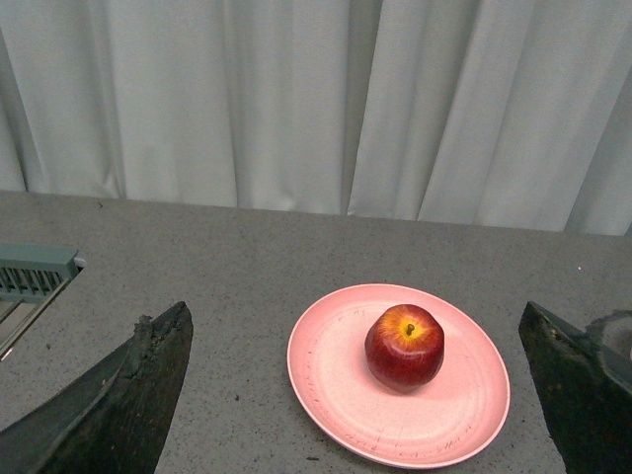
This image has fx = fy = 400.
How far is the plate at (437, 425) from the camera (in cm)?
39.0
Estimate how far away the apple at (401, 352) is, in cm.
39.0
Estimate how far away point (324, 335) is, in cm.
45.5
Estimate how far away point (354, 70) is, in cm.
59.5
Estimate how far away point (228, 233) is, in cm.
64.8
